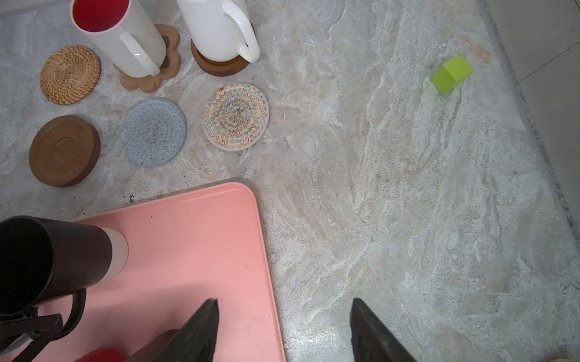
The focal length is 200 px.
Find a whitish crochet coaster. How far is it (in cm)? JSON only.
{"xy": [236, 116], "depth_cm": 31.6}
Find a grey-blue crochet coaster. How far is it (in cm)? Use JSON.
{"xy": [154, 128], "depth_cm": 32.2}
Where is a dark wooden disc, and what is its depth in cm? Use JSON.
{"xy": [65, 147], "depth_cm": 32.8}
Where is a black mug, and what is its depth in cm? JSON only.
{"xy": [55, 255], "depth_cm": 19.7}
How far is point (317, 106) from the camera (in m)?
0.316
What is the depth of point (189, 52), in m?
0.350
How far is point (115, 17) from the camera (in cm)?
29.8
